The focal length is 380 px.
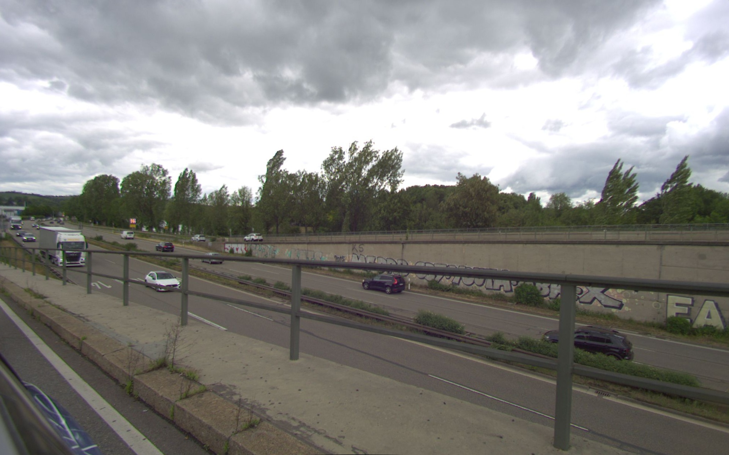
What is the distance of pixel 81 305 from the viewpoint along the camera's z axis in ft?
24.2

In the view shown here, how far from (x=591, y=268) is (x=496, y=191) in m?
17.7

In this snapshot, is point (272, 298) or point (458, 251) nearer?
point (272, 298)

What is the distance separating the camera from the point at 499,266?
33872 millimetres

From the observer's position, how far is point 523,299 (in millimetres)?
31650

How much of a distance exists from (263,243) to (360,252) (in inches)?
822

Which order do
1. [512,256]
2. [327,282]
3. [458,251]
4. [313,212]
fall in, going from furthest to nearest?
[313,212]
[327,282]
[458,251]
[512,256]

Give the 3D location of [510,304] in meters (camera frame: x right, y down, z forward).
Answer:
(12.77, 6.45, 31.96)

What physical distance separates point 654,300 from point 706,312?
107 inches

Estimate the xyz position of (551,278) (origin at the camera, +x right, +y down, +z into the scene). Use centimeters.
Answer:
(1578, 419, 3098)

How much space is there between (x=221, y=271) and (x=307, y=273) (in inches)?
417

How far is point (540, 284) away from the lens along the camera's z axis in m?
31.6

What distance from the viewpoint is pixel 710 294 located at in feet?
80.9

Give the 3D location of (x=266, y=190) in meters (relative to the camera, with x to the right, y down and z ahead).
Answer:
(-17.54, -6.60, 71.78)

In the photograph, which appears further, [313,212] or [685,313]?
[313,212]

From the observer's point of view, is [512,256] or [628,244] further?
[512,256]

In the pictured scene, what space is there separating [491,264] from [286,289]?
1832 cm

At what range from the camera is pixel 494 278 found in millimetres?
34222

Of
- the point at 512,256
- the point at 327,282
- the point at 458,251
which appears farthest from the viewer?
the point at 327,282

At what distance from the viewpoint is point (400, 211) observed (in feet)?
175

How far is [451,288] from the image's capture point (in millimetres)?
36880

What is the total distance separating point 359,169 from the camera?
6097 centimetres

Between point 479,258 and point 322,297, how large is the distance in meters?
15.6
